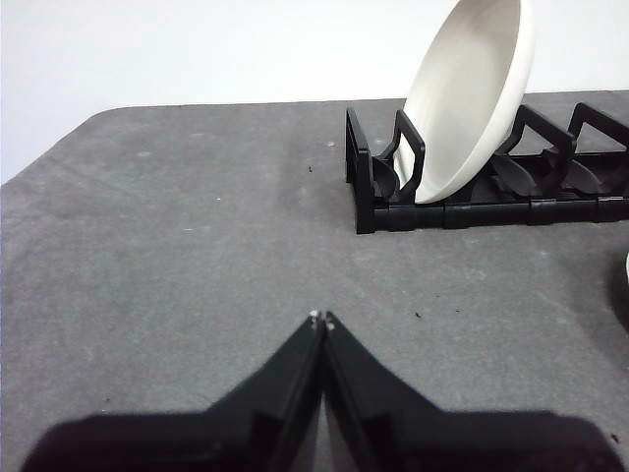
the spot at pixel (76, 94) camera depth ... 71.5 cm
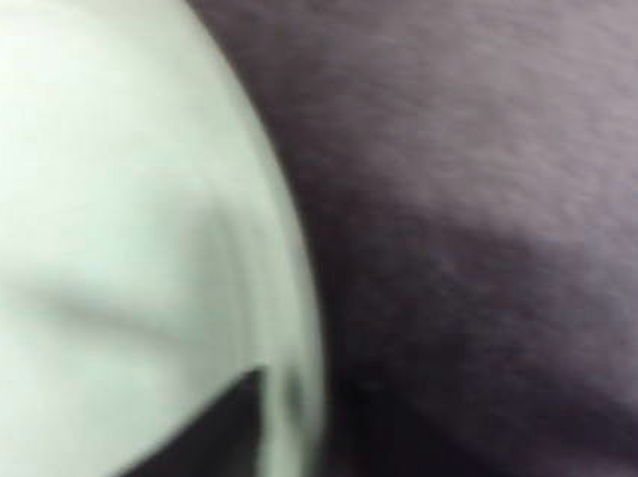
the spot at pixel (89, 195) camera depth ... 14.9 cm
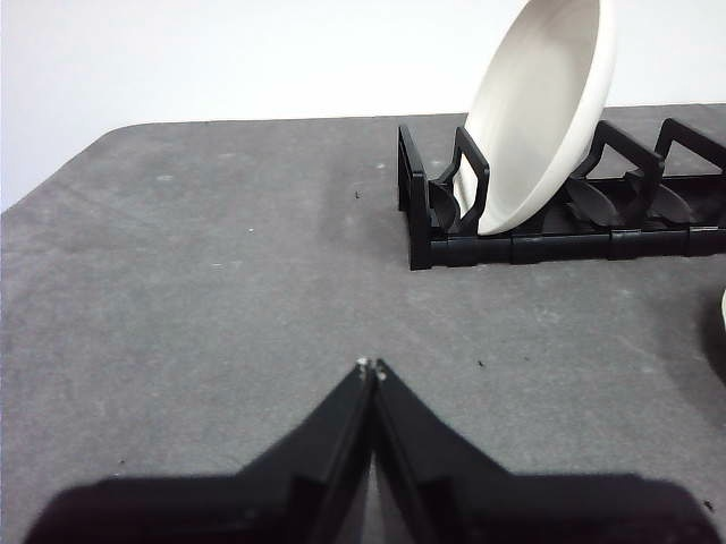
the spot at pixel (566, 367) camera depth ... 30.1 cm
